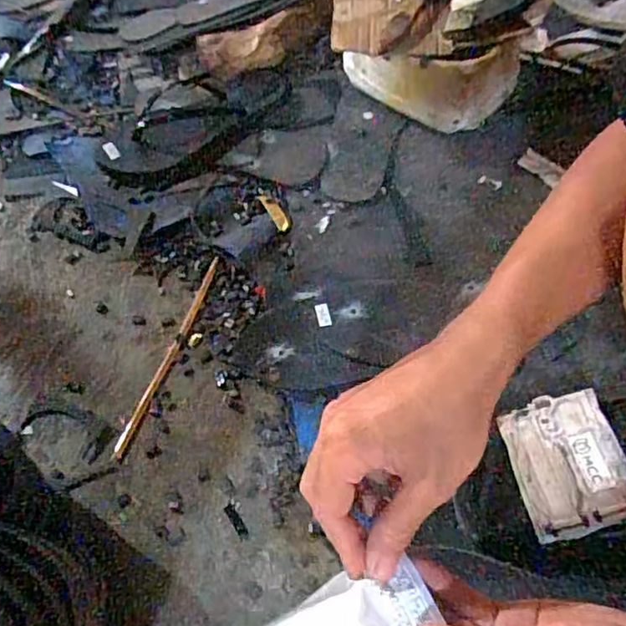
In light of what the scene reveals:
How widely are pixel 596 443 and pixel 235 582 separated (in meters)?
0.309

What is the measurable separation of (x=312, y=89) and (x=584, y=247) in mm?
472

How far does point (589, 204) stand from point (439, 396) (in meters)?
0.150

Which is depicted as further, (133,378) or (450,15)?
(450,15)

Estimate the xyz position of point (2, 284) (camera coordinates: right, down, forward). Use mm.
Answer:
(-337, -29, 614)

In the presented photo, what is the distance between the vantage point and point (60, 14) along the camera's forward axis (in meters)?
0.798

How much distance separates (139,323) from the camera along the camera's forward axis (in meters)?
0.601

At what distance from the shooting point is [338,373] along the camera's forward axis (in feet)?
1.851

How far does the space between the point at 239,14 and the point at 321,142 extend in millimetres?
212

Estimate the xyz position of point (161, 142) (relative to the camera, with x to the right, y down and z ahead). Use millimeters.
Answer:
(-172, -187, 663)

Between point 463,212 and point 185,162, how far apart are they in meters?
0.306

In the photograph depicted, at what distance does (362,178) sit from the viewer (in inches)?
26.45

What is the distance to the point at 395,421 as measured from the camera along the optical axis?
30.6 cm

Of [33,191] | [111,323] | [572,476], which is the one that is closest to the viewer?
[572,476]

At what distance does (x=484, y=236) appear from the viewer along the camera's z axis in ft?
2.066

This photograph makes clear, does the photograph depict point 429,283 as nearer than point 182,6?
Yes

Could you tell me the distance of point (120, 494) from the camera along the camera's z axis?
1.671 feet

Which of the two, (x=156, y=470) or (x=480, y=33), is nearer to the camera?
(x=156, y=470)

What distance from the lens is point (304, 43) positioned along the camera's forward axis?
0.757 meters

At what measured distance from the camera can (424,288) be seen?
601 millimetres

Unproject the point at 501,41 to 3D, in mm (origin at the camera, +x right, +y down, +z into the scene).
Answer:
(176, -256, 610)

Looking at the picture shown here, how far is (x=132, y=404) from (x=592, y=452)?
396 millimetres

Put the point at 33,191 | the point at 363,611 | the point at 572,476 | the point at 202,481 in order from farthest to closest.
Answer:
1. the point at 33,191
2. the point at 202,481
3. the point at 572,476
4. the point at 363,611
